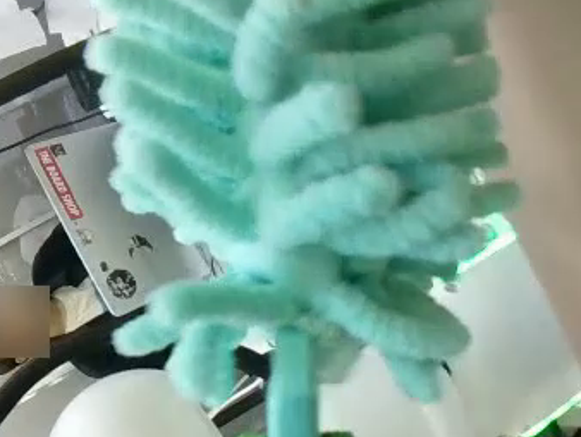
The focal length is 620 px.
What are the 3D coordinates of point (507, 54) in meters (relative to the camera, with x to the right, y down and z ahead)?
(0.088, -0.069, 0.238)

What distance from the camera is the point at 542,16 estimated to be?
211 mm

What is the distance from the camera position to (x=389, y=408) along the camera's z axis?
37.0cm

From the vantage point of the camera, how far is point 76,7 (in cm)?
91.4

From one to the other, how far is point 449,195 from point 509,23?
148 mm

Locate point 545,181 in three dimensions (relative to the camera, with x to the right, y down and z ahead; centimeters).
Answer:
(10.9, -1.8, 25.0)

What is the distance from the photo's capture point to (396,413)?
370 millimetres

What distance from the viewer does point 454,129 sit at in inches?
4.55

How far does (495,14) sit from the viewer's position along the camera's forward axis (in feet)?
0.77

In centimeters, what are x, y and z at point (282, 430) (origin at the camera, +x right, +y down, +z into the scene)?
(-0.1, 4.0, 11.4)

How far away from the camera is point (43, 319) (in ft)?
5.23

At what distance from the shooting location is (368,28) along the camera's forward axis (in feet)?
0.39

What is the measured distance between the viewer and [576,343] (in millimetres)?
273
